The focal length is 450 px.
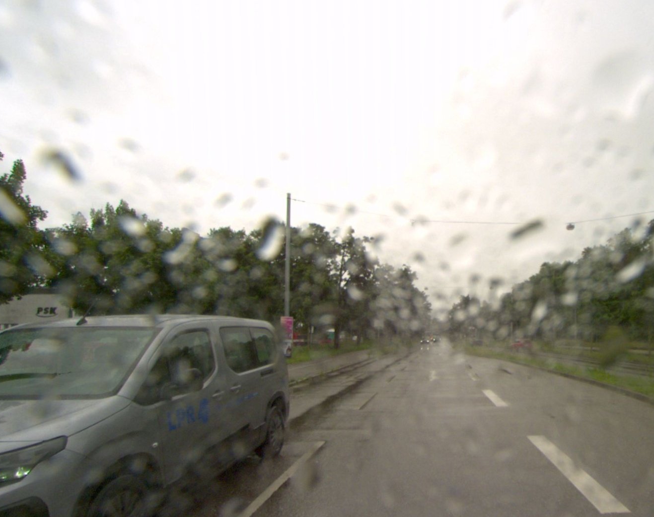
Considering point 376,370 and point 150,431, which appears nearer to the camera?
point 150,431

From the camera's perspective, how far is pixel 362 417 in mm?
9110

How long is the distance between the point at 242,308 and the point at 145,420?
33.4 metres

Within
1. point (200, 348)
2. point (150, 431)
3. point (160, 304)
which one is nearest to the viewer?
point (150, 431)

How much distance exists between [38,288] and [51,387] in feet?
56.8

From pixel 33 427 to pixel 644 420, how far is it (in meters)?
8.76

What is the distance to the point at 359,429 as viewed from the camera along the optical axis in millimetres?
7950

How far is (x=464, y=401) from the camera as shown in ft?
34.8

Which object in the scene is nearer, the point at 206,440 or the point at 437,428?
the point at 206,440

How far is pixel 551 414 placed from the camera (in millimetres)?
8068

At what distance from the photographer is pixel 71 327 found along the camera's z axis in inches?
1913

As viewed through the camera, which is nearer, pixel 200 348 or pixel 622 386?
pixel 200 348

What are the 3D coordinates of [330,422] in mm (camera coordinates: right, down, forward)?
(89, 3259, 8844)

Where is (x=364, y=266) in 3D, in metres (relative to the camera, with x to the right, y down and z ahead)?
(4.24, 0.86, 48.03)

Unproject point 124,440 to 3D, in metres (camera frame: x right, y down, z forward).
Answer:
(-1.35, 1.27, 3.33)

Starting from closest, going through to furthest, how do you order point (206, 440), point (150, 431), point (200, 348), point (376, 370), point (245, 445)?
point (150, 431)
point (206, 440)
point (200, 348)
point (245, 445)
point (376, 370)

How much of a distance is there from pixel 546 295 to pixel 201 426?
4533 cm

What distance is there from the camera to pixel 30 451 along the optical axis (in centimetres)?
291

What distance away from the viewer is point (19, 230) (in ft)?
61.5

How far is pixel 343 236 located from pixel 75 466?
44718 mm

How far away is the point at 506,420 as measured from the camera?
7.73 meters

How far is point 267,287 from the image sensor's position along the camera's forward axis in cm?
3903

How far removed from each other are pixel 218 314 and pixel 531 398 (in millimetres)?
31339
